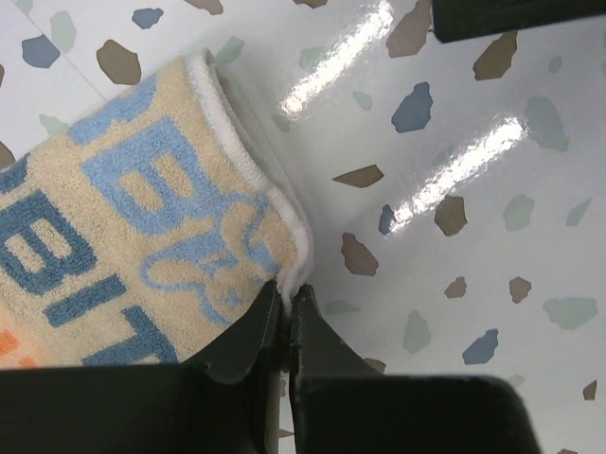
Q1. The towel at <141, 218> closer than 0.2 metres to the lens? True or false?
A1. True

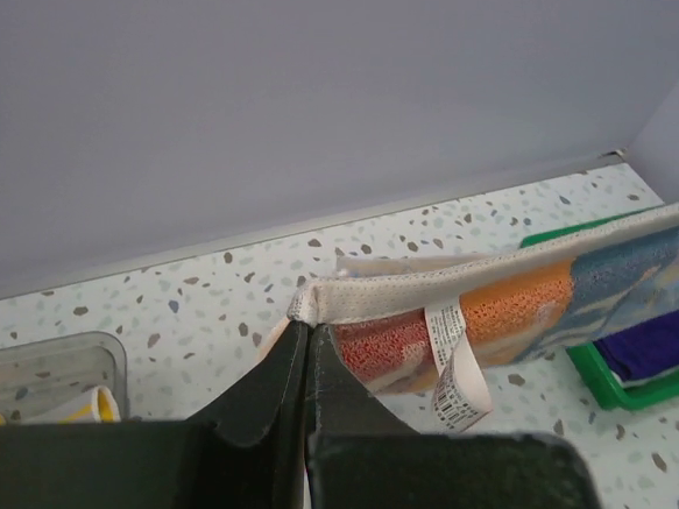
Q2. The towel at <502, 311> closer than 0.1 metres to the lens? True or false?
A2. False

